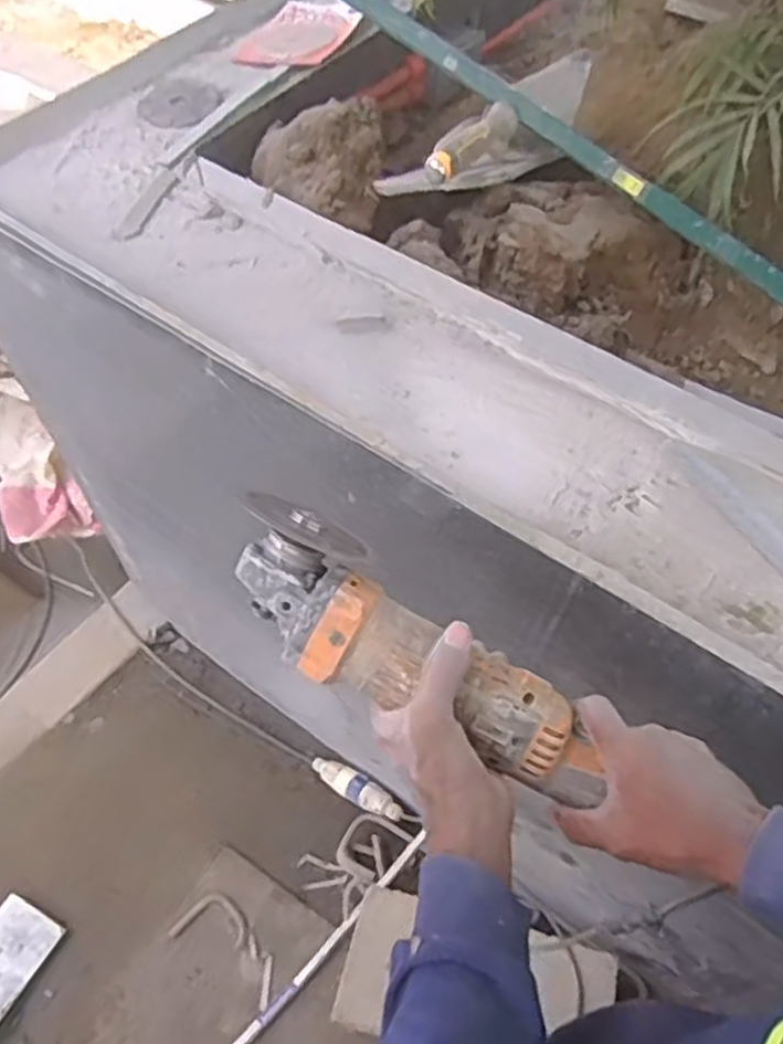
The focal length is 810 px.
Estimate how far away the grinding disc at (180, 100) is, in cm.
105.4
